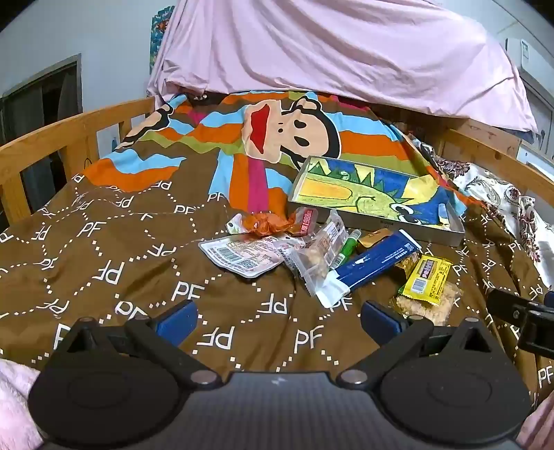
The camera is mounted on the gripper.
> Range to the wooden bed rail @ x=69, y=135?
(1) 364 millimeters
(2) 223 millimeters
(1) 364 millimeters
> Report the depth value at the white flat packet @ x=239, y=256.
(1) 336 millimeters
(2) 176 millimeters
(1) 336 millimeters
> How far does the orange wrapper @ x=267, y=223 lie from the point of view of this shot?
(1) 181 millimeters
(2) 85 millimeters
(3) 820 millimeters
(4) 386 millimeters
(4) 386 millimeters
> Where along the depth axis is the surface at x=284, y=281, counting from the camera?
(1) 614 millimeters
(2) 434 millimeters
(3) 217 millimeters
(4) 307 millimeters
(4) 307 millimeters
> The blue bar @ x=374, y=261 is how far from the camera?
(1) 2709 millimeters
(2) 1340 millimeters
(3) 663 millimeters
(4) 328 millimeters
(4) 328 millimeters
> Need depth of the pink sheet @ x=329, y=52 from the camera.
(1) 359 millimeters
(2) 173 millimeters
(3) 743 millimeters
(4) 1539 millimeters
(3) 743 millimeters
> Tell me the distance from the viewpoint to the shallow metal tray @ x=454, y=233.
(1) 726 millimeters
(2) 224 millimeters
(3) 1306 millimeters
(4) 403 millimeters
(4) 403 millimeters
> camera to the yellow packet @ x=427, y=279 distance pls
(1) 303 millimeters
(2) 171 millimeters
(1) 303 millimeters
